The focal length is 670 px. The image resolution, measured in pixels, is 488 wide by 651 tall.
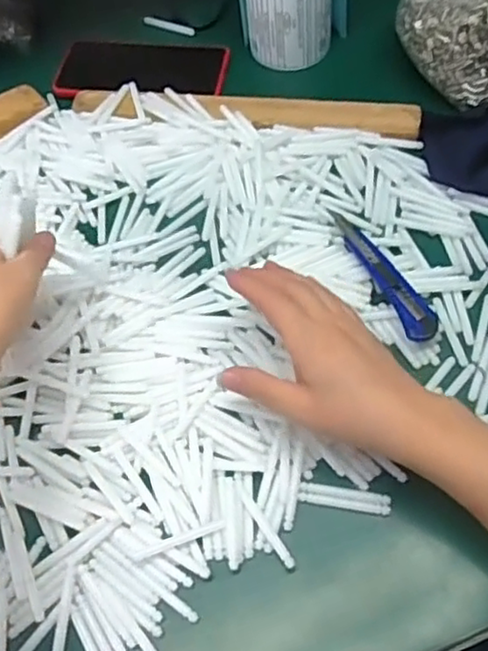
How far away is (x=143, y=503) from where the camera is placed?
43.4cm

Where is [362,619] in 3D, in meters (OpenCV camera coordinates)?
(0.071, 0.175, 0.393)

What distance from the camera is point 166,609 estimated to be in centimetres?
40.1

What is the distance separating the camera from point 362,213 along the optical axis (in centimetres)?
55.6

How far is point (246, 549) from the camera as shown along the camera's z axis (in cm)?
41.5

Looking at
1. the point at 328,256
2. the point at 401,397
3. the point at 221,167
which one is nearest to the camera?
the point at 401,397

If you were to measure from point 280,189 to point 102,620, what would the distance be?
1.168 ft

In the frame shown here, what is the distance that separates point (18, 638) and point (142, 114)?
44.1cm

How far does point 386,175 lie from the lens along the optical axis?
1.876 ft

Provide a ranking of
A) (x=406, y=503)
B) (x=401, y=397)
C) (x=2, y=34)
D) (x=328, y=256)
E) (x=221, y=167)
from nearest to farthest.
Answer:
(x=401, y=397) < (x=406, y=503) < (x=328, y=256) < (x=221, y=167) < (x=2, y=34)

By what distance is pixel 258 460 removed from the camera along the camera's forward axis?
44.1 cm

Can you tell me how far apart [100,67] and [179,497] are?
0.43 m

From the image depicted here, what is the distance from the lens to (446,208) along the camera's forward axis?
1.794 ft

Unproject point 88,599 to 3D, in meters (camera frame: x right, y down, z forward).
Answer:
(-0.095, 0.167, 0.405)

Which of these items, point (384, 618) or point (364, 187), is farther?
point (364, 187)

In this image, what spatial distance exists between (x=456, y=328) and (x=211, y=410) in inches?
7.44

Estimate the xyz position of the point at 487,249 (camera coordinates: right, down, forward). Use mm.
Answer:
(188, -58, 518)

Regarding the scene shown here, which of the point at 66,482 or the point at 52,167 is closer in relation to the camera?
the point at 66,482

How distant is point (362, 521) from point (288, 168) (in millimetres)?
305

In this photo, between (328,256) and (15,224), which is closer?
(15,224)

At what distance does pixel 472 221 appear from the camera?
0.53 metres

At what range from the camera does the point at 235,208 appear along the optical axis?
56.4 centimetres

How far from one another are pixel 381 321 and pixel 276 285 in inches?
3.98
